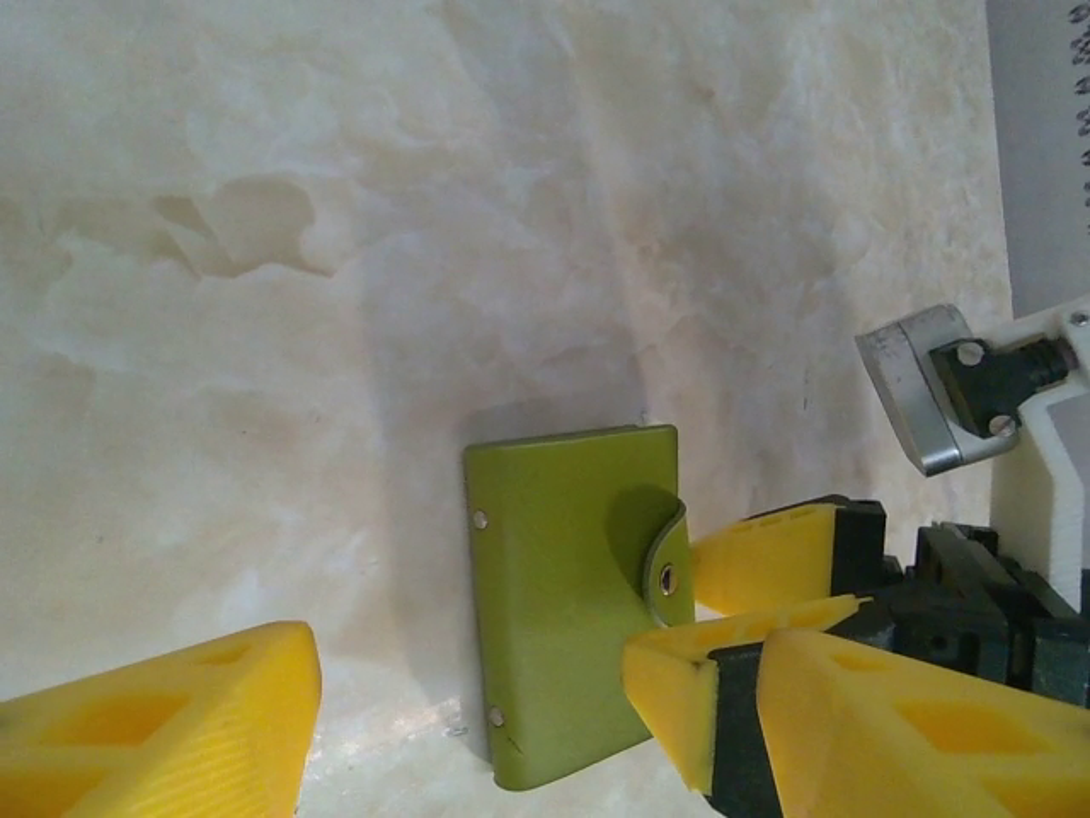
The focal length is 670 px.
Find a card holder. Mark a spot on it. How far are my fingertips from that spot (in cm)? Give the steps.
Where the fingertips would meet: pixel (539, 659), depth ≈ 9.4 cm
Card holder: pixel (562, 578), depth ≈ 20.8 cm
Forward = object depth − fingertip depth = 20.8 − 9.4 = 11.4 cm
Right of the fingertips ≈ 0.8 cm
Down from the fingertips ≈ 1.7 cm
Distance = √(forward² + right² + down²) = √(11.4² + 0.8² + 1.7²) = 11.6 cm
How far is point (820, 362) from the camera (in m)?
0.348
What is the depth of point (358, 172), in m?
0.195
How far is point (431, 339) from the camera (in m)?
0.207
